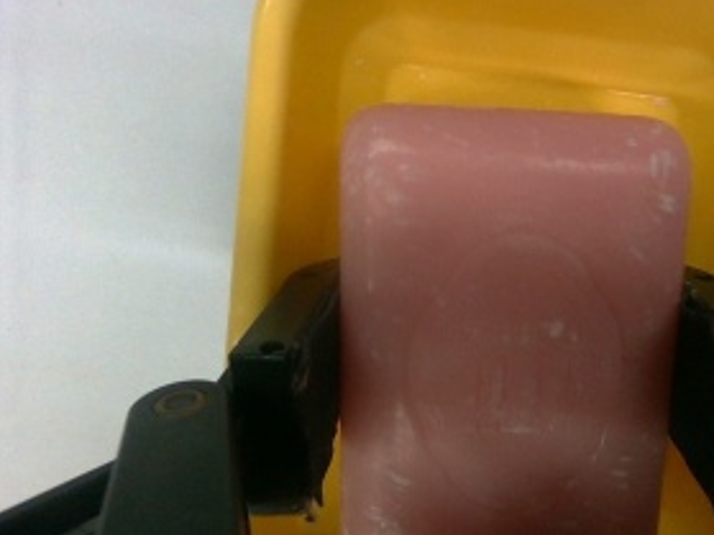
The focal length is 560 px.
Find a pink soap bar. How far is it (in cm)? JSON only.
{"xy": [515, 208], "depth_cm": 7.1}
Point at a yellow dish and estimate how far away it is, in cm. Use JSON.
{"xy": [707, 49], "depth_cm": 9.5}
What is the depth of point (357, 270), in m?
0.074
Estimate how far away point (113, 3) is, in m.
0.119
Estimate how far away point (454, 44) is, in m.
0.106
